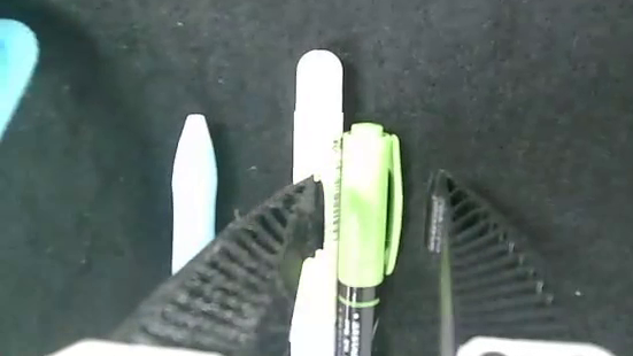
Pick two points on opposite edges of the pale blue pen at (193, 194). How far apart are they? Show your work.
True size ~ 1.1 cm
Opposite edges: (172, 194), (216, 194)
Apparent size = 216 - 172 = 44 px
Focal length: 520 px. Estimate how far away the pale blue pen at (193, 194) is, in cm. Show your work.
Distance = focal length * true size / apparent size = 520 * 1.1 / 44 = 13.0 cm
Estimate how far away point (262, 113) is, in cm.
14.1
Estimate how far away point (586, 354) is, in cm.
7.9
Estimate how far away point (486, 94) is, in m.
0.134
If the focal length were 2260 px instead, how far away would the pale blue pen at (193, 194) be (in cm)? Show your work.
Distance = focal length * true size / apparent size = 2260 * 1.1 / 44 = 56.5 cm
